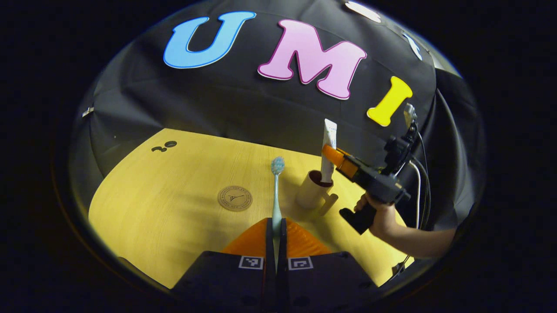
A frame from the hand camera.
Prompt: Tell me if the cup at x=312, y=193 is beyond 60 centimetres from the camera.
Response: No

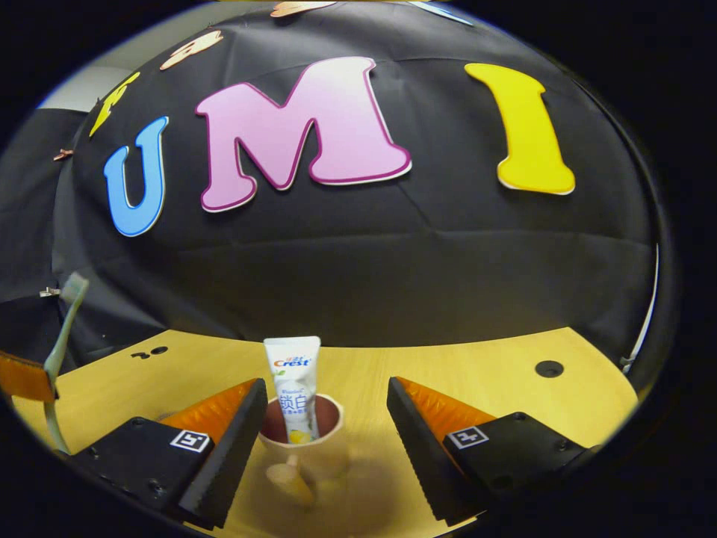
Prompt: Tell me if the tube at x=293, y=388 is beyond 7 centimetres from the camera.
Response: Yes

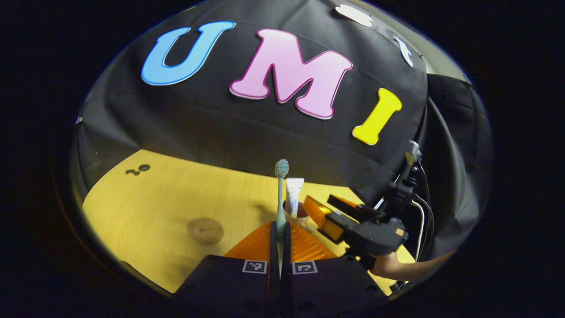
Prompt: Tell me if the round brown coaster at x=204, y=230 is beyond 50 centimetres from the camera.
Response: No

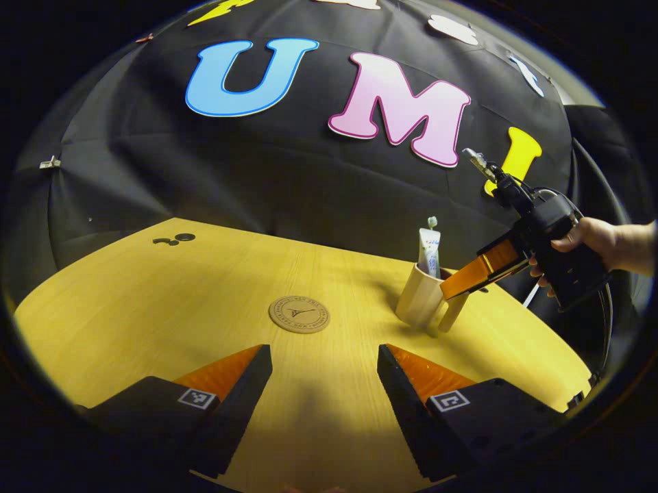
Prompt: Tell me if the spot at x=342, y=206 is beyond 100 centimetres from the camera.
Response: No

